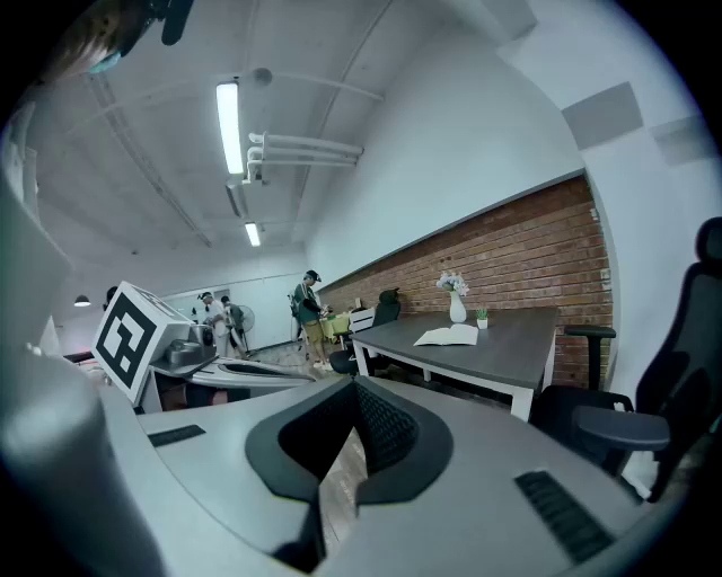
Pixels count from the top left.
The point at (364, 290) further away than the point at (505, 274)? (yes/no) Yes.
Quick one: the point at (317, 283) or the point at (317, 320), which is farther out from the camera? The point at (317, 283).
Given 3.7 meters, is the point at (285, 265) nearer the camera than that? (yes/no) No.
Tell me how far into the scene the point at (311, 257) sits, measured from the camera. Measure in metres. Around 4.44 meters.
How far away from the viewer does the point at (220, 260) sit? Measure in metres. Around 3.92 meters.
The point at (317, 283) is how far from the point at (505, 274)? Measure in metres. Around 4.04 meters.
